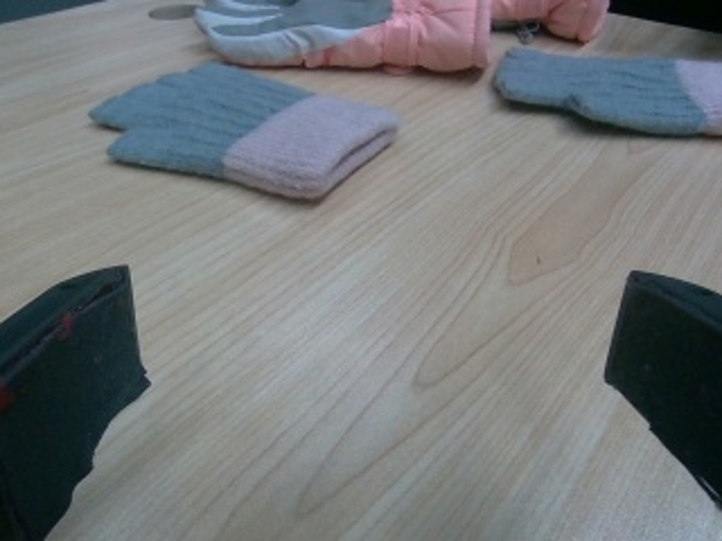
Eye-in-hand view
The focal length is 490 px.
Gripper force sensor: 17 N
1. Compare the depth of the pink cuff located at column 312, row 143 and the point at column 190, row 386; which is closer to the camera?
point at column 190, row 386
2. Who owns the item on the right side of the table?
Can't tell from the photo
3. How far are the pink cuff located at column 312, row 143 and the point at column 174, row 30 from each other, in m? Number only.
0.254
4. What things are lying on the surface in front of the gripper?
Knit gloves and pink-and-grey padded gloves
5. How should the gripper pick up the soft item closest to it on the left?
Pinch the fabric gently from both sides and lift slowly so it doesn't snag or stretch.
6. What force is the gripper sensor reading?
17 N
